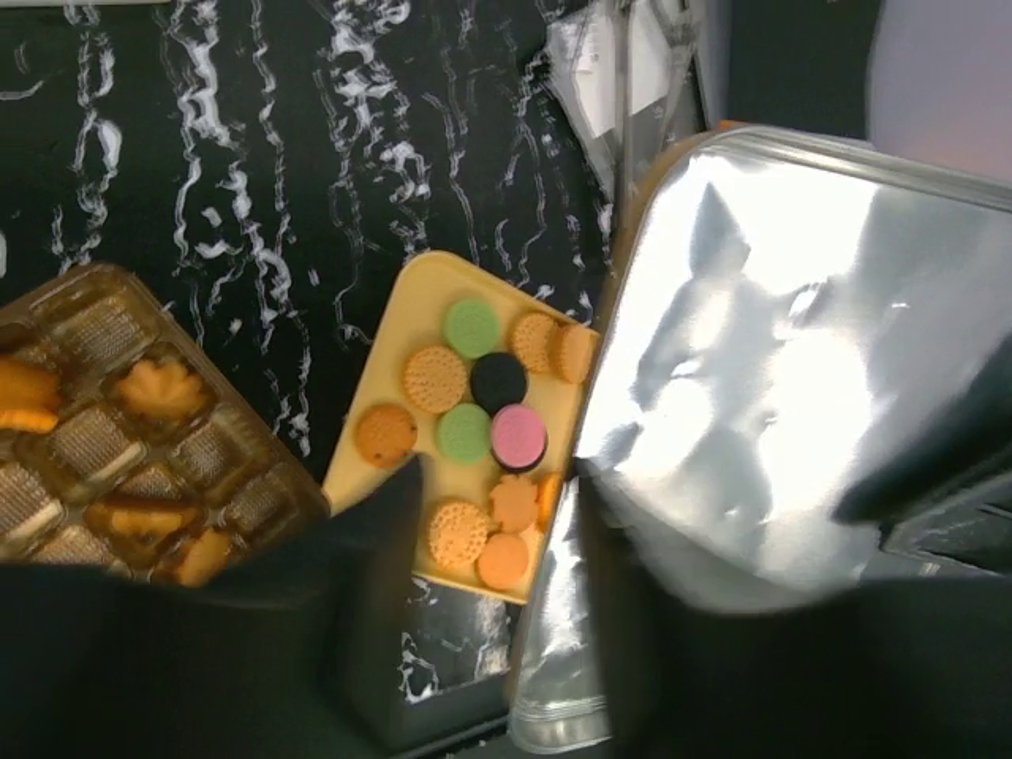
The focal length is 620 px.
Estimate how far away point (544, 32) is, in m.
0.524
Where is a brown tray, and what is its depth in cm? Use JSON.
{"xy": [89, 323], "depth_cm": 32.3}
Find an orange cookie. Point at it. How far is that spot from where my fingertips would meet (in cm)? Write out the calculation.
Where the fingertips would meet: pixel (500, 465), depth ≈ 14.9 cm
Orange cookie: pixel (434, 370), depth ≈ 43.0 cm
Forward = object depth − fingertip depth = 43.0 − 14.9 = 28.1 cm
Right of the fingertips ≈ -5.0 cm
Down from the fingertips ≈ -2.9 cm
Straight-line distance = √(forward² + right² + down²) = √(28.1² + (-5.0)² + (-2.9)²) = 28.7 cm
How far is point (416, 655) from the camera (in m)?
0.421
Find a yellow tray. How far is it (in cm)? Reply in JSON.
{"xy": [437, 277], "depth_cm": 44.7}
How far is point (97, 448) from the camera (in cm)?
31.0
